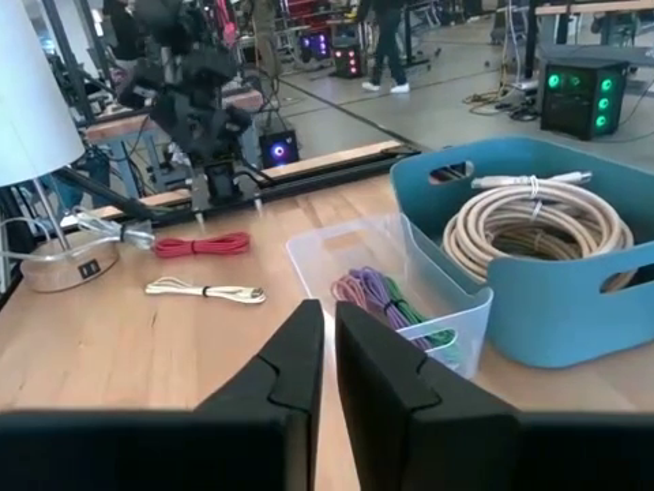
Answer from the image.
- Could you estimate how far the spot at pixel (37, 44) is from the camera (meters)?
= 0.548
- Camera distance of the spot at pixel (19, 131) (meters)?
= 0.531
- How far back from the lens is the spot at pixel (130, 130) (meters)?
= 1.886
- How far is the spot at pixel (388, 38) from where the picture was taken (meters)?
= 5.000
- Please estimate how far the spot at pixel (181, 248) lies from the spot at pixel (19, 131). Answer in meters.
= 0.262
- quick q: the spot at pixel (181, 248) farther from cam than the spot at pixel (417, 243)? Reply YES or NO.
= YES
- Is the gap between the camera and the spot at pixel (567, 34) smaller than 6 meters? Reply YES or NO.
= YES
